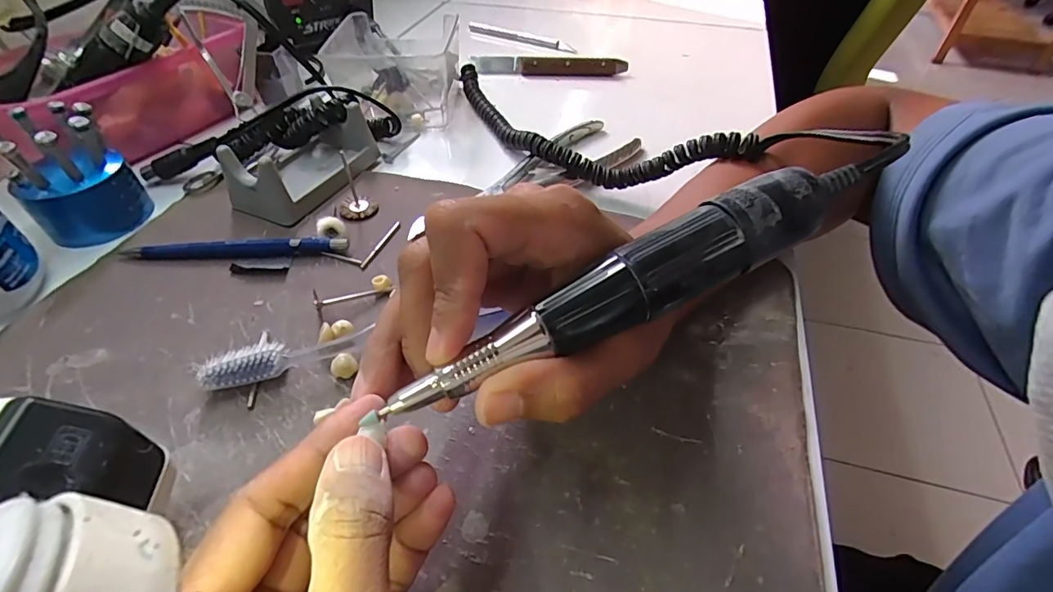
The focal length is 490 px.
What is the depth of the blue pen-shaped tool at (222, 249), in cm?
29.4
